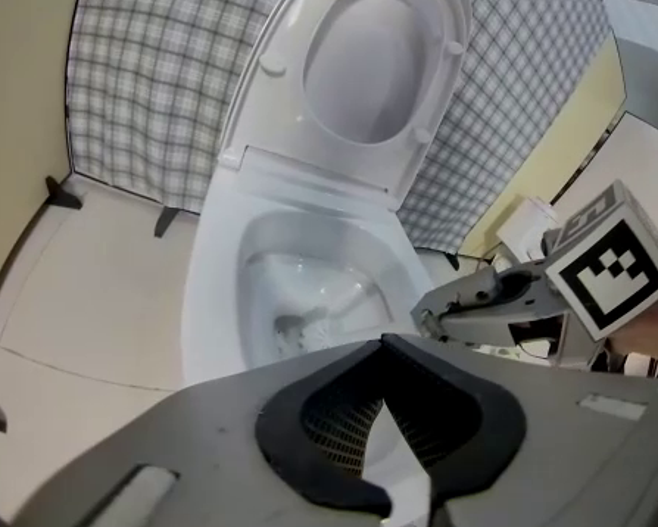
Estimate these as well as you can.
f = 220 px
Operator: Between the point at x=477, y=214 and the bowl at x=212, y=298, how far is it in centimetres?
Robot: 126.5
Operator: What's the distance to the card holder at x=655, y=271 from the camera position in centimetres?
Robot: Not in view
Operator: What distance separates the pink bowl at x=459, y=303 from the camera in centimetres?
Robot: No pink bowl visible
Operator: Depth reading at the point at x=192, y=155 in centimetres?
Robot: 59.0
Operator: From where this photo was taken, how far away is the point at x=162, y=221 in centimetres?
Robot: 69.7
